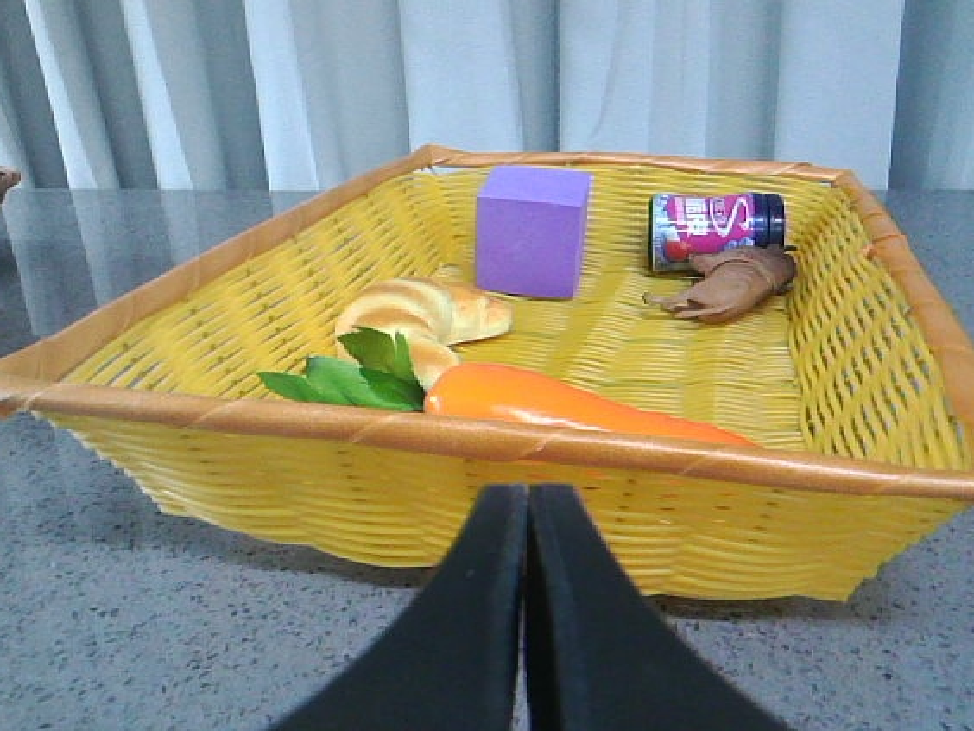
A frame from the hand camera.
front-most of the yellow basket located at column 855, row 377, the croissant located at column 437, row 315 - the yellow basket
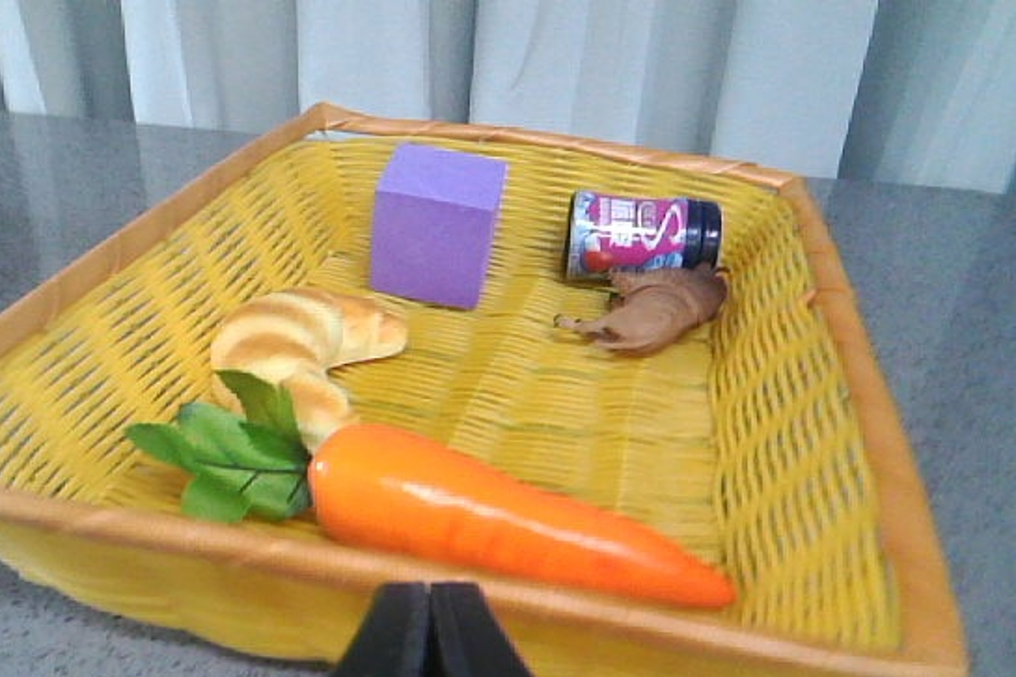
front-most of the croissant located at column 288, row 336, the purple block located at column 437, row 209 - the croissant
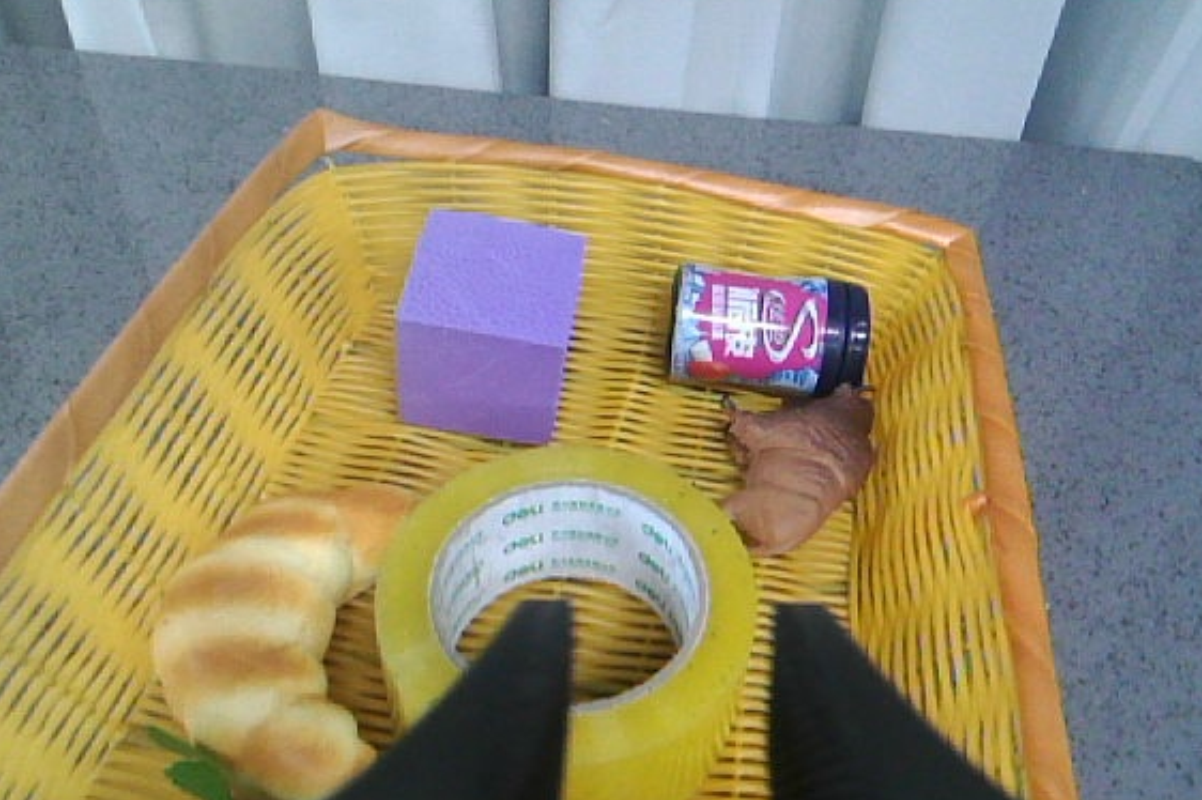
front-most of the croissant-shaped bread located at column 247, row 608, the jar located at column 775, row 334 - the croissant-shaped bread
